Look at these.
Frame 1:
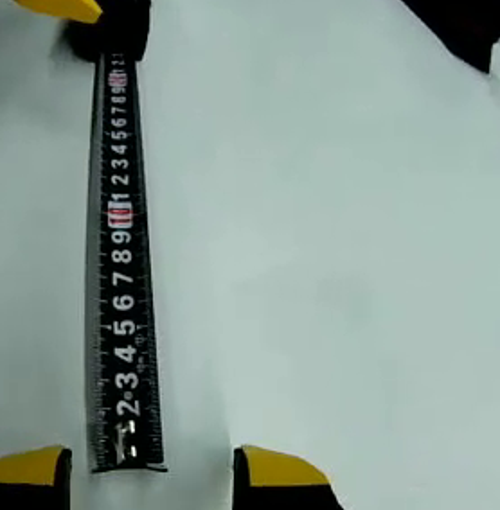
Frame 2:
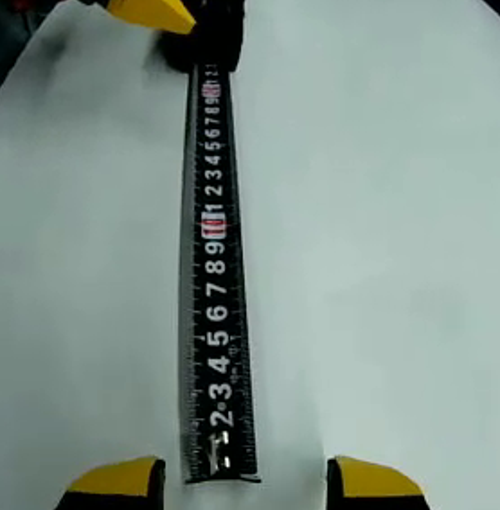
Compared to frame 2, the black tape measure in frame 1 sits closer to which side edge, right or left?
Left
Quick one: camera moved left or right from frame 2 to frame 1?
Right
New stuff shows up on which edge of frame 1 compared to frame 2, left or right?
Right
